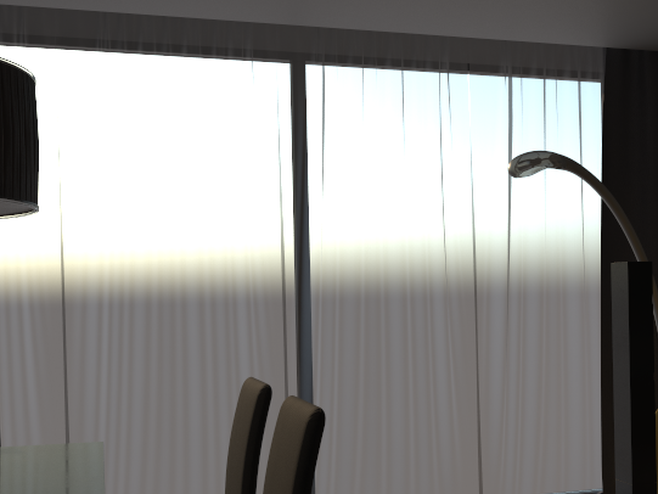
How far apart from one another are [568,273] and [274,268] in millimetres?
1749

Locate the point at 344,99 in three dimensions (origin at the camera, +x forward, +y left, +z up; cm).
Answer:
(577, -9, 79)

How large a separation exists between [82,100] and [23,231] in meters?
0.70

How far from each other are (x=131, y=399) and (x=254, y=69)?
179cm

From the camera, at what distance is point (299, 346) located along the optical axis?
5.61 meters

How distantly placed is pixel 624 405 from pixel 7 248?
3.38m

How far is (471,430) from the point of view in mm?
5845

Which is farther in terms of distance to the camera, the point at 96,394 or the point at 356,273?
the point at 356,273

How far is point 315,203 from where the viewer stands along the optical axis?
559 cm

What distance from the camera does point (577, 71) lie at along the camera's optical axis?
614 cm

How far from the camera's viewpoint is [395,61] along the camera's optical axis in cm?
581

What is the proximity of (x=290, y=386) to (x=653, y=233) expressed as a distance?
215 centimetres

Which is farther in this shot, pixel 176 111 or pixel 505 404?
pixel 505 404

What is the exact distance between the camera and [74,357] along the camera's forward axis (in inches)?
207

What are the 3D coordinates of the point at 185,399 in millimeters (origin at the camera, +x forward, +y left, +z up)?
(5421, 723, -772)

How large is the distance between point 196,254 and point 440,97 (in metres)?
1.62

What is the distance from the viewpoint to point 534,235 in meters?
6.02

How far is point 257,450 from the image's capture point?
2812 mm

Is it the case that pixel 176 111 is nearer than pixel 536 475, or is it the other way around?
pixel 176 111

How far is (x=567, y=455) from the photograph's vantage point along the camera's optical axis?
605cm

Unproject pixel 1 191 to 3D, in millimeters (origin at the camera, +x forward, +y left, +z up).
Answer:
(2354, 700, 117)
